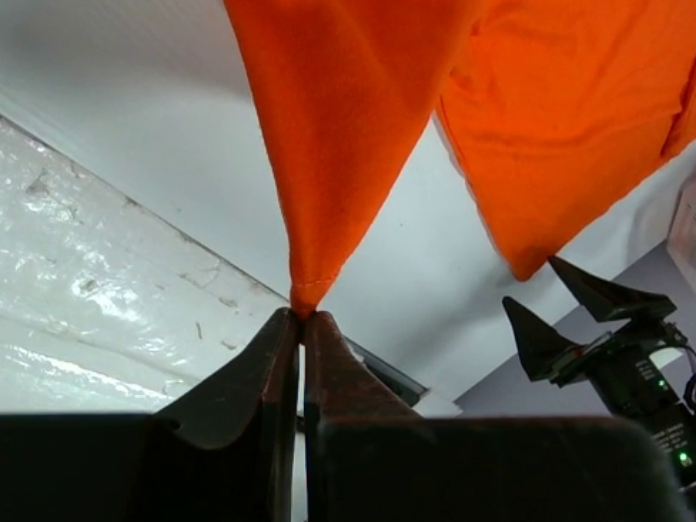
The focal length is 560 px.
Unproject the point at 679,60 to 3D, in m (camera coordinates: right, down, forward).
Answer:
(0.249, -0.151, 0.424)

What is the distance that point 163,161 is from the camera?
0.251 metres

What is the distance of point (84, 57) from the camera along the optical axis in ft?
0.654

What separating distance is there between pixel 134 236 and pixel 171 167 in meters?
0.043

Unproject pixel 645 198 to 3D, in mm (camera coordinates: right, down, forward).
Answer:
(326, -68, 621)

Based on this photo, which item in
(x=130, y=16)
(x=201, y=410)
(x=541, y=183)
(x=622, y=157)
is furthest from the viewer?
(x=622, y=157)

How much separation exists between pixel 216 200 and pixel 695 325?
75.7 centimetres

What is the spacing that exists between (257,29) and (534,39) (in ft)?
0.707

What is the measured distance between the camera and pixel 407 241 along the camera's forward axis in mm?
416

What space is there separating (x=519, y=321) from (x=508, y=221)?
13.5 centimetres

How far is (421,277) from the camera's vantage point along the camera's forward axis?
47.0cm

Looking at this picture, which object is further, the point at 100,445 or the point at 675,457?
the point at 675,457

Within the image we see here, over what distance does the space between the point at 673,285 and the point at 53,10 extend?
86.1 centimetres

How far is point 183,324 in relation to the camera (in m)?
0.345

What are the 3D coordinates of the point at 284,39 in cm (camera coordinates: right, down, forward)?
(-1.9, -6.6, 16.3)

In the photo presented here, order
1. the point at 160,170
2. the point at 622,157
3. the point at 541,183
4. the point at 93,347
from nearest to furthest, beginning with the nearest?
the point at 160,170 < the point at 93,347 < the point at 541,183 < the point at 622,157

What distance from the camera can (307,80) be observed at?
0.512 ft

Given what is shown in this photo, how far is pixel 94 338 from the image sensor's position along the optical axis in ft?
1.020

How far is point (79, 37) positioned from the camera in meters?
0.193

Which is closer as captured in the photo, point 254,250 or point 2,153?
point 2,153

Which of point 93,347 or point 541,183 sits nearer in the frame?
point 93,347

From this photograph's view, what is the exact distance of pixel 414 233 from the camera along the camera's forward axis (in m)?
0.413

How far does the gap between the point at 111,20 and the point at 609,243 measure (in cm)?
61.5
